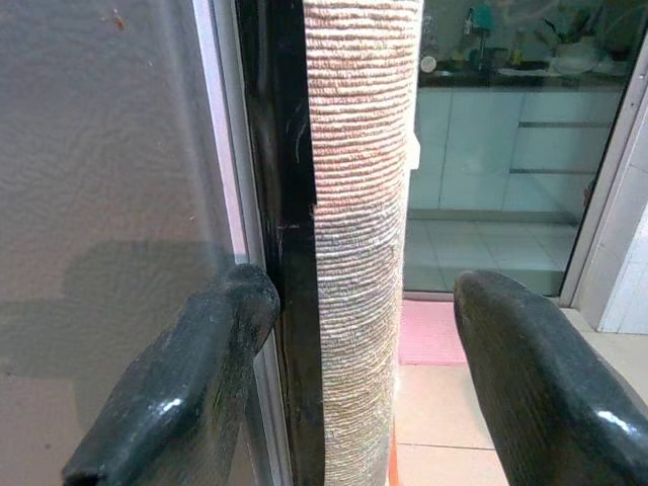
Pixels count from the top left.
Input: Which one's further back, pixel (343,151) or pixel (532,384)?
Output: Pixel (343,151)
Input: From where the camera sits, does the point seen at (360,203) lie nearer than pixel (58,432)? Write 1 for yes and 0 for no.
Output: 1
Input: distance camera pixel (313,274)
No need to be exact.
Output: 0.10 m
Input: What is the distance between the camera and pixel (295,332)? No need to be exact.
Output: 0.10 m
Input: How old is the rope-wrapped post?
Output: Can't tell from the photo.
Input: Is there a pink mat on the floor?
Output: Yes, near the glass door.
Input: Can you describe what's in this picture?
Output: Two black gripper fingers reach toward a rope-wrapped post beside a dark panel, with a pink mat and a glass door showing cabinets and a counter behind.
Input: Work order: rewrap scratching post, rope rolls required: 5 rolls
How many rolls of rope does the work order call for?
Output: The work order calls for 5 rolls of rope.
